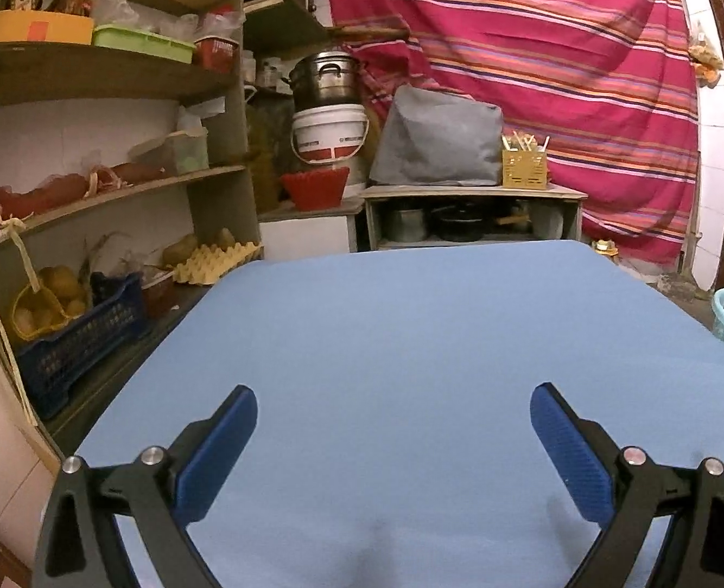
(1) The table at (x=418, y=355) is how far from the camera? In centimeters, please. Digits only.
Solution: 32.8
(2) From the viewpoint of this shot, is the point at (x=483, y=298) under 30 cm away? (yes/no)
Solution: no
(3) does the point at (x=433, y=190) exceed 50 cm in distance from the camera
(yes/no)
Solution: yes
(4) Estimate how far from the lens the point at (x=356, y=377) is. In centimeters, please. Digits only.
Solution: 30.8
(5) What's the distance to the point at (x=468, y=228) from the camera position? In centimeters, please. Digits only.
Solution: 112.1
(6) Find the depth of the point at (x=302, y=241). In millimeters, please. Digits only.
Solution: 1067
